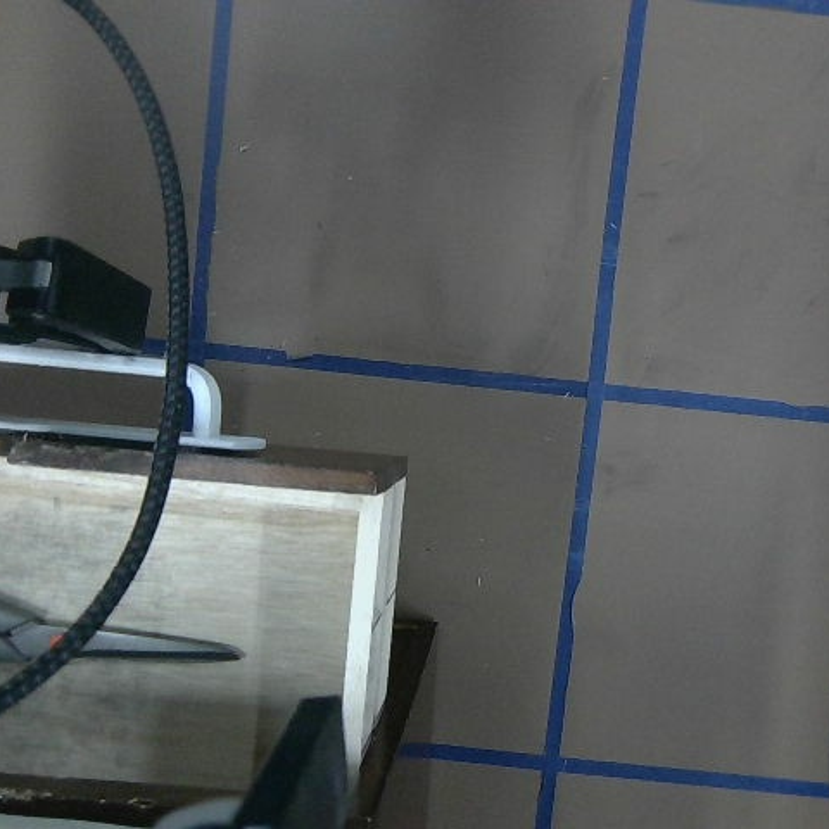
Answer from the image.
Prompt: find the forward offset of the scissors at x=7, y=631 from the fingertips along the approach axis
1: 5.0 cm
2: 41.7 cm
3: 20.5 cm
4: 10.1 cm
Response: 3

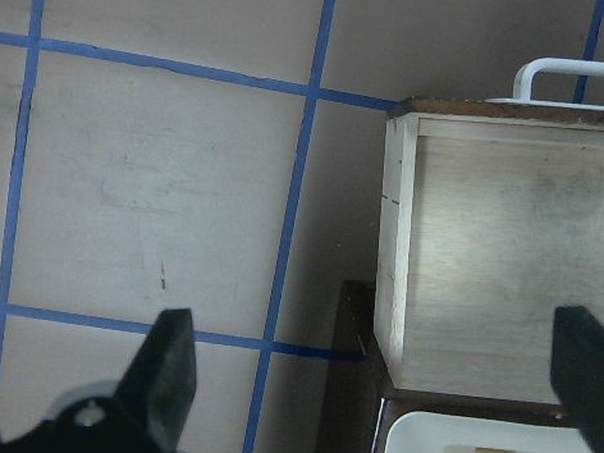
Prompt: find the forward offset of the handle from the fingertips along the approach axis
1: 34.9 cm
2: 24.7 cm
Response: 2

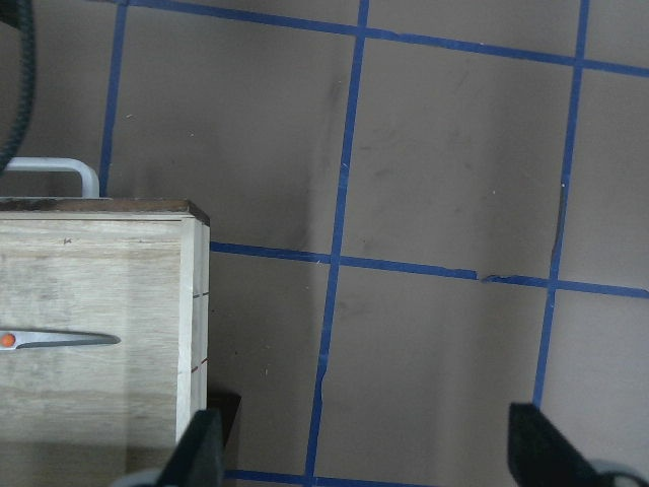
Prompt: find the forward offset of the scissors from the fingertips along the approach axis
1: 72.4 cm
2: 46.7 cm
3: 30.1 cm
4: 19.4 cm
Response: 4

